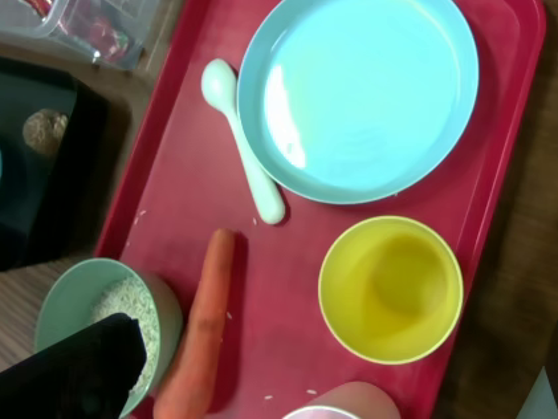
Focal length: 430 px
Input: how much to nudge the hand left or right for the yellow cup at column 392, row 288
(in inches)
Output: right 1.4 in
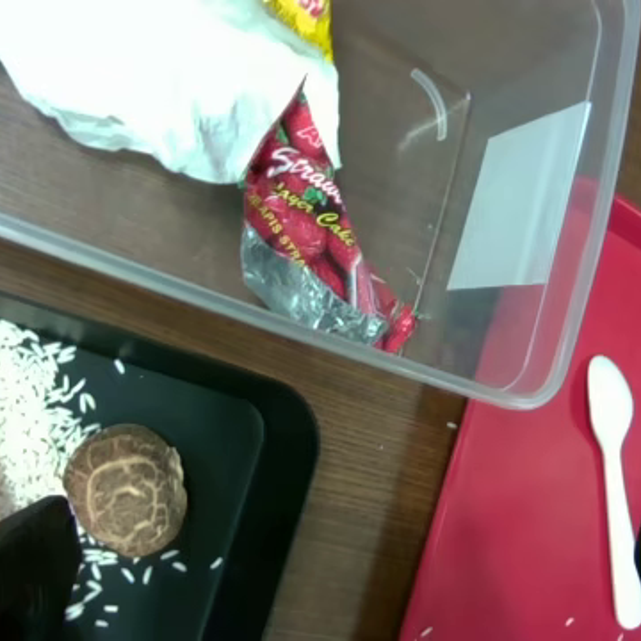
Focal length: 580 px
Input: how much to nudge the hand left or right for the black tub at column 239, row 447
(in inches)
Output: left 2.1 in
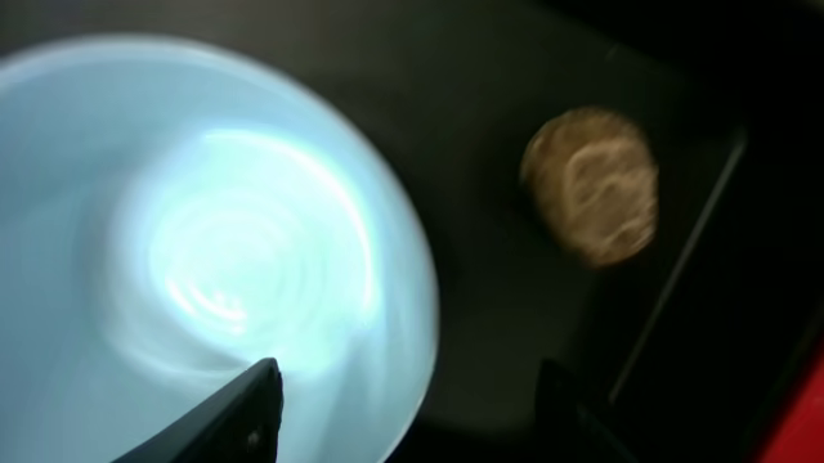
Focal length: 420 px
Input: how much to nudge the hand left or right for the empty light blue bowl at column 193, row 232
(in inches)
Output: left 2.7 in
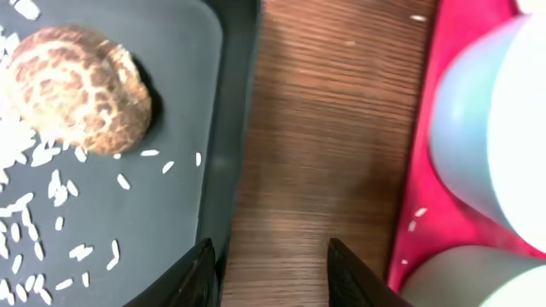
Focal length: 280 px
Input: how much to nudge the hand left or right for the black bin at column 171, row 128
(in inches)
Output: left 1.7 in
